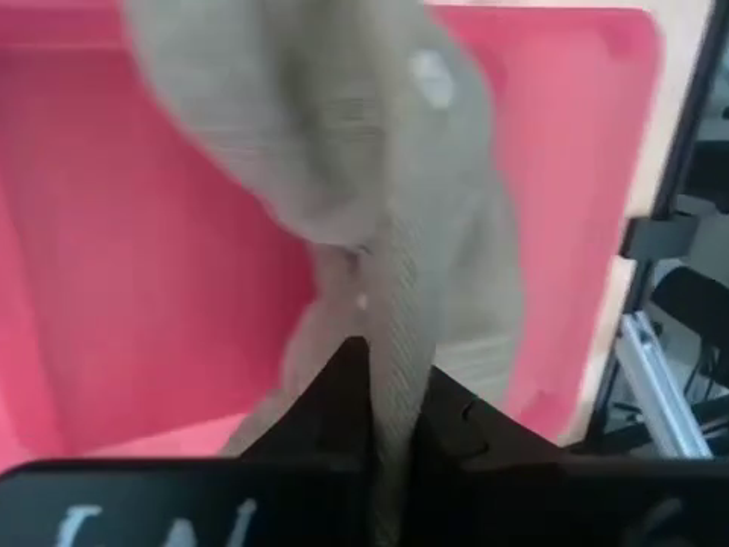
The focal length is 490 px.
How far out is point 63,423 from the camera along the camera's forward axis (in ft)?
0.645

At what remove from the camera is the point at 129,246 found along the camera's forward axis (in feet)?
0.602

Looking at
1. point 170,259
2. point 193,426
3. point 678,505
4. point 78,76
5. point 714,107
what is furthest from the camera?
point 714,107

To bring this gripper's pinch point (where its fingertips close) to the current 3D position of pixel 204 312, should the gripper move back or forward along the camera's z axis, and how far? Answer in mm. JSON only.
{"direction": "forward", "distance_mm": 97}

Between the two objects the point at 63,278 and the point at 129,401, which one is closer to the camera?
the point at 63,278

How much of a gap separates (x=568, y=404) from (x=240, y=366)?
17.3 centimetres

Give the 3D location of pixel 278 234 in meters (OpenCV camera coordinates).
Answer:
(-0.037, -0.017, 0.208)

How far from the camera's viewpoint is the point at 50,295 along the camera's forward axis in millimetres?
177

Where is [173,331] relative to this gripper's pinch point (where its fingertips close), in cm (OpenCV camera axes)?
(-8.4, 0.5, 9.4)

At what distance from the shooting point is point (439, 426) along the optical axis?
2.66 inches

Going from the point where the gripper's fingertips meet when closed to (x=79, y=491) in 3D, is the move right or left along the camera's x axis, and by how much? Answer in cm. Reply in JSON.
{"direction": "left", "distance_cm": 2.2}

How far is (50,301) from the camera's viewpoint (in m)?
0.178

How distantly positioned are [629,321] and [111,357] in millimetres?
319

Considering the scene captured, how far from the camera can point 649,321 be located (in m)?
0.358

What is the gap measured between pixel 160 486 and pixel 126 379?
193mm

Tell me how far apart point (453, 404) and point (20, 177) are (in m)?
0.165

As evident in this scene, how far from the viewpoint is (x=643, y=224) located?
308 millimetres

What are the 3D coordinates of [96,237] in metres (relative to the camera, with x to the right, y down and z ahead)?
(-0.101, -0.013, 0.177)

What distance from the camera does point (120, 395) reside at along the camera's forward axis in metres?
0.204

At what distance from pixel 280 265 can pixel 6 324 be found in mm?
107

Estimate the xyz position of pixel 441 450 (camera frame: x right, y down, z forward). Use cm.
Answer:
(1.0, 2.3, 6.3)

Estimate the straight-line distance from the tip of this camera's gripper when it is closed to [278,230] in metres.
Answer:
0.112

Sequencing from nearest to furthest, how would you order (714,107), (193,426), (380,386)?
1. (380,386)
2. (193,426)
3. (714,107)

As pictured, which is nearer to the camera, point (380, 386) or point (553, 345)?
point (380, 386)

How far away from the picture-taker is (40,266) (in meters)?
0.172

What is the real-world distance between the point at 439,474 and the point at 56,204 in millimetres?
166

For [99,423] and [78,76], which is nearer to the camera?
[78,76]
